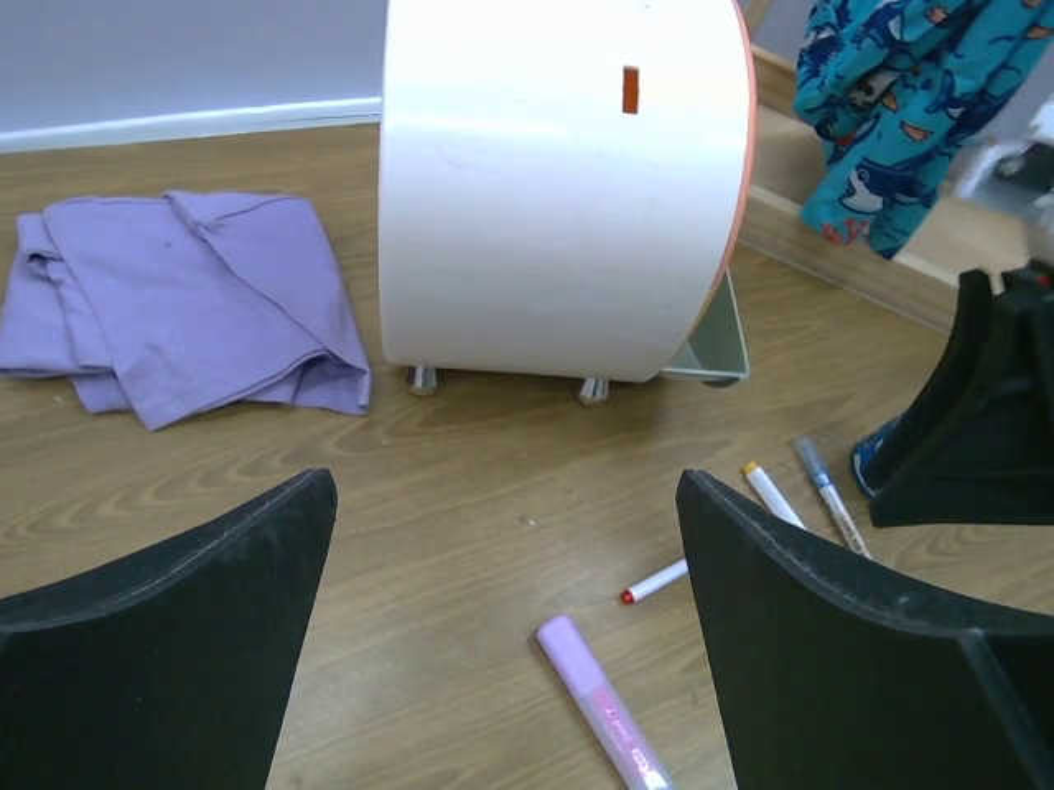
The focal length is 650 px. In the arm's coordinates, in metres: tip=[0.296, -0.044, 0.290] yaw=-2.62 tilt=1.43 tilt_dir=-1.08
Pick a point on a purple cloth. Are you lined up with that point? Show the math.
Purple cloth: pixel (181, 305)
Spot straight below the gripper: (436, 674)
Offset right in the picture ≈ -0.186 m
Offset up in the picture ≈ 0.216 m
Picture right, in the arm's axes = (cos(yaw), sin(yaw)) = (cos(-2.62), sin(-2.62)) = (-0.867, -0.498)
Picture up, in the arm's axes = (-sin(yaw), cos(yaw)) = (0.498, -0.867)
Move = offset right × picture right + offset up × picture up = -0.186 × (-0.867, -0.498) + 0.216 × (0.498, -0.867) = (0.269, -0.095) m
Target = tip + move = (0.296, -0.044) + (0.269, -0.095) = (0.565, -0.139) m
Distance to move = √(0.269² + (-0.095)²) = 0.285 m
Lined up (within 0.02 m)? 0.285 ≥ 0.02, so no
